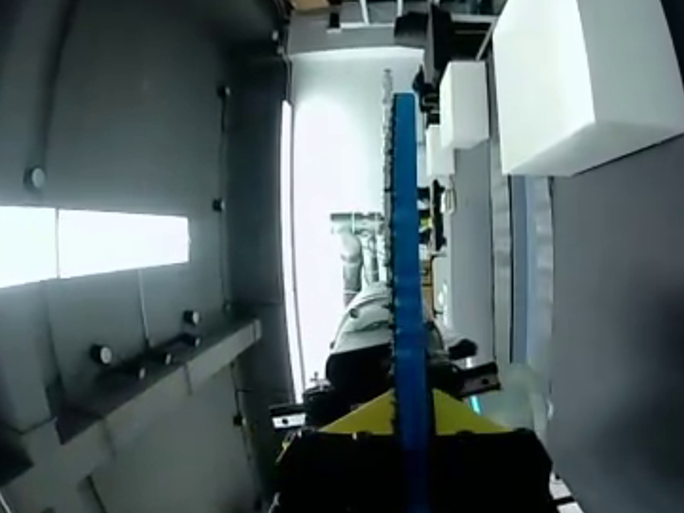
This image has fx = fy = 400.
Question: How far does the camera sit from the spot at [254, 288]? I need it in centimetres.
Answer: 496.4 cm

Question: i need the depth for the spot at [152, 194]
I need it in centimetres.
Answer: 341.6 cm

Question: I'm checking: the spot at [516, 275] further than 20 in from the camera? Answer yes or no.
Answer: yes

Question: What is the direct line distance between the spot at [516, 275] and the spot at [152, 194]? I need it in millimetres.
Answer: 3327 mm

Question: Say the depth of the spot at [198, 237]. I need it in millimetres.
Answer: 4325 mm

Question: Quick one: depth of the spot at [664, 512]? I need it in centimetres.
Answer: 31.3 cm

